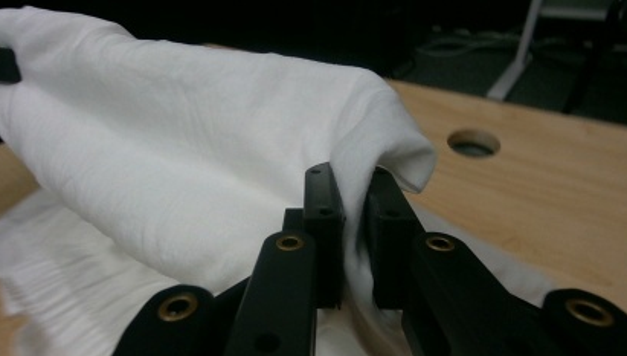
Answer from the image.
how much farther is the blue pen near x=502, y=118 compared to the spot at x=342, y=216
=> This photo doesn't show any blue pen.
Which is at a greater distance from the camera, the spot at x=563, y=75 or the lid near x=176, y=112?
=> I'd need a view that shows the lid, and this one doesn't.
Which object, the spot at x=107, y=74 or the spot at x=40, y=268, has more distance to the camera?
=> The spot at x=40, y=268.
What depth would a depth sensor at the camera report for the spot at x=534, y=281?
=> Approx. 22.1 cm.
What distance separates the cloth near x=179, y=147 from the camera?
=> Approx. 16.4 cm.
